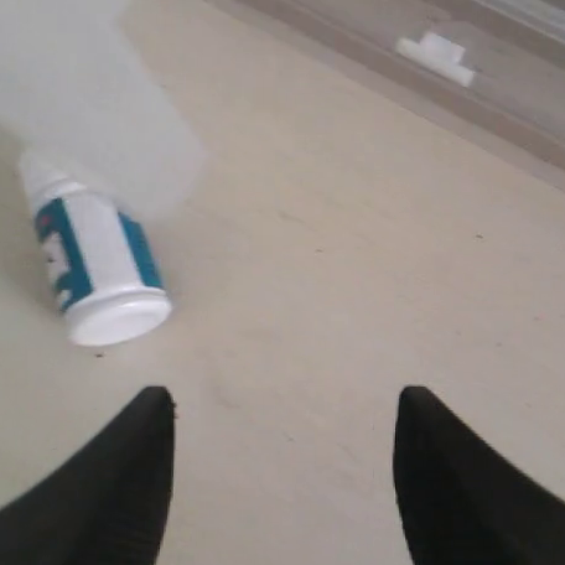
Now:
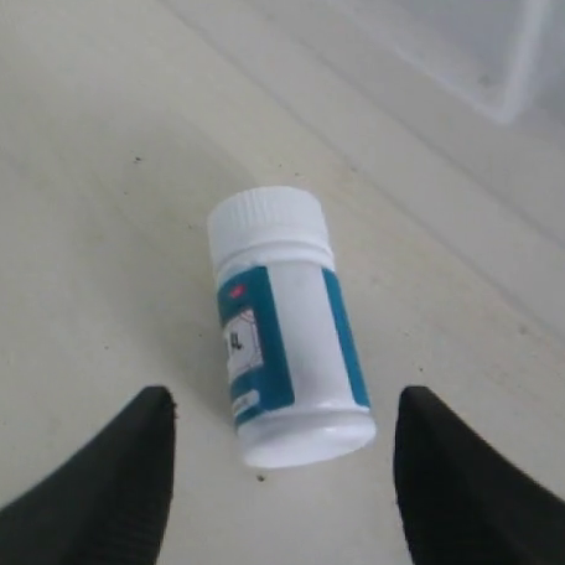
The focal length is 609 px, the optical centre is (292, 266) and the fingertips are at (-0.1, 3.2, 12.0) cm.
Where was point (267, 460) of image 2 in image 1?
[90, 338]
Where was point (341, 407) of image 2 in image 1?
[132, 289]
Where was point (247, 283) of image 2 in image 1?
[51, 211]
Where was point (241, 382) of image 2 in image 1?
[58, 285]
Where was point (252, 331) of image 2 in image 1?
[60, 247]
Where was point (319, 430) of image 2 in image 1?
[118, 308]
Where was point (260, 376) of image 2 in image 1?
[69, 278]
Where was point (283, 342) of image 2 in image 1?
[82, 251]
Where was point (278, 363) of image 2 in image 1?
[79, 267]
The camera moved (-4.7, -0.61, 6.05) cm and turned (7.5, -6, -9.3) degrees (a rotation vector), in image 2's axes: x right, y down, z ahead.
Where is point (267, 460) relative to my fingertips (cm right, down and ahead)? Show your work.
Match in image 1: (90, 338)
Lens distortion: small
Corrected for the turn = (90, 338) rotated by (-7.5, 6, 9.3) degrees = (140, 388)
Disparity in x = 140 - 267 = -127 px
Pixels from centre = 140 - 292 = -152 px
Depth = (focal length × move right - pixels from centre × move ahead) / disparity = (609 × (-4.7) - (-152) × 6.05) / (-127) = (-2862.3 - (-919.6)) / (-127) = -1942.7 / (-127) = 15.3 cm
Right of the camera = (x - centre x) × depth / focal length = (267 - 292) × 15.3 / 609 = -0.6 cm
Down from the camera = (y - centre y) × depth / focal length = (460 - 266) × 15.3 / 609 = 4.9 cm
From the fingertips = (right, down, depth) - fingertips = (-0.6, 4.9, 15.3) - (-0.1, 3.2, 12.0) = (-0.5, 1.7, 3.3) cm
Would the fingertips close on that exact spot? no
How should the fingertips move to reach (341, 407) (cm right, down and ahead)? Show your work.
Match in image 1: (132, 289)
Lens distortion: small
Corrected for the turn = (132, 289) rotated by (-7.5, 6, 9.3) degrees = (189, 347)
Disparity in x = 189 - 341 = -152 px
Pixels from centre = 189 - 292 = -103 px
Depth = (focal length × move right - pixels from centre × move ahead) / disparity = (609 × (-4.7) - (-103) × 6.05) / (-152) = (-2862.3 - (-623.15)) / (-152) = -2239.15 / (-152) = 14.7 cm
Right of the camera = (x - centre x) × depth / focal length = (341 - 292) × 14.7 / 609 = 1.2 cm
Down from the camera = (y - centre y) × depth / focal length = (407 - 266) × 14.7 / 609 = 3.4 cm
From the fingertips = (right, down, depth) - fingertips = (1.2, 3.4, 14.7) - (-0.1, 3.2, 12.0) = (1.3, 0.2, 2.7) cm
Would the fingertips close on that exact spot? no
